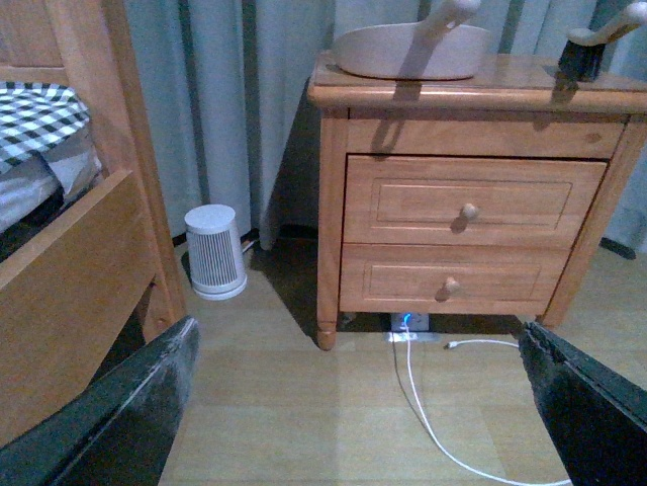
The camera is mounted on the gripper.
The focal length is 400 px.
Confirm or deny: the small white heater at pixel [213, 252] is wider than 0.26 m.
no
Compute the real length of the small white heater at pixel [213, 252]. In m, please. Digits only.
0.229
If I'm looking through this camera, how far away is the power strip at pixel [407, 331] (m)? Digits only.
0.821
How far does the camera sit from the small white heater at pixel [213, 252] (m)? Digits only.
0.926
